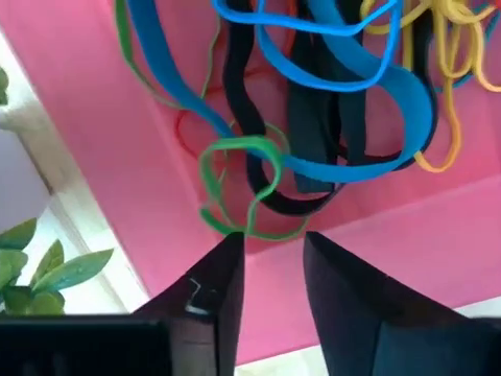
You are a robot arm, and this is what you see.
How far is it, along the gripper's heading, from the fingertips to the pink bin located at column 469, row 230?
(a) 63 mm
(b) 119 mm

a

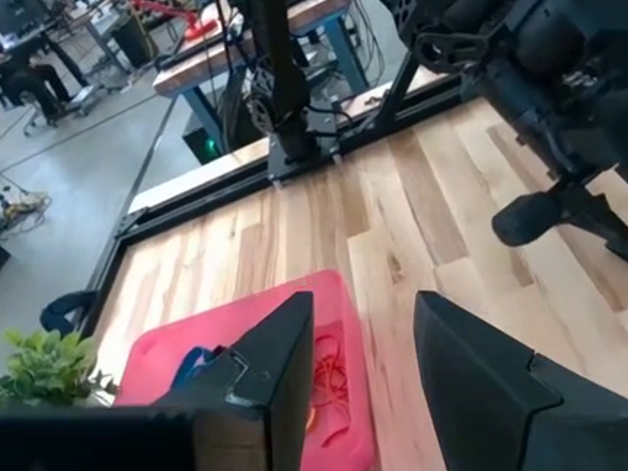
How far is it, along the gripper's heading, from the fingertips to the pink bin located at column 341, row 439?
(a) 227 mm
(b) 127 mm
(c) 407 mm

a

